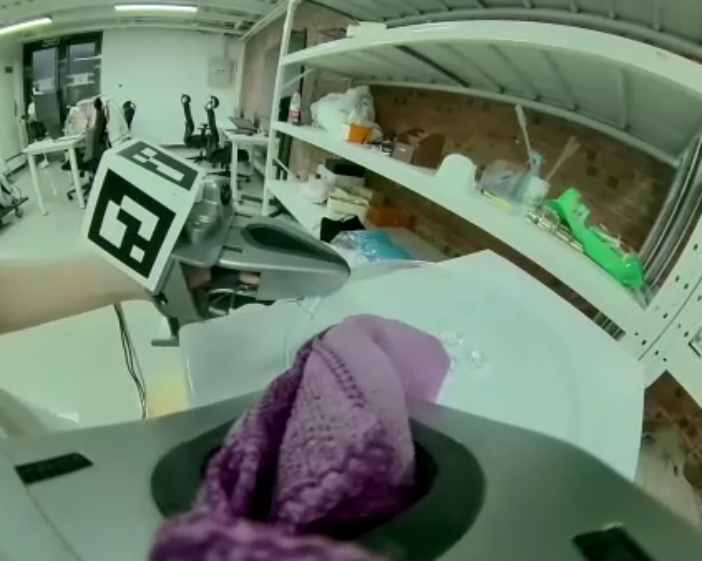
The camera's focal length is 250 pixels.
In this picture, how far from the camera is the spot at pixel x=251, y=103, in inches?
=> It's roughly 141.5 inches from the lens.
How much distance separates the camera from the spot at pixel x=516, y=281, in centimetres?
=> Maybe 33.1 centimetres.
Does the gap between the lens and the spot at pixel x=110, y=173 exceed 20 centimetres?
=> No
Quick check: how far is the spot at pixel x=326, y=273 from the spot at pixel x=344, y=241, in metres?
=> I get 0.910 metres.
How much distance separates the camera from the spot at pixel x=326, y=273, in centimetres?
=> It's about 18.8 centimetres away.
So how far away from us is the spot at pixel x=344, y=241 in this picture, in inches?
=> Looks like 42.6 inches.
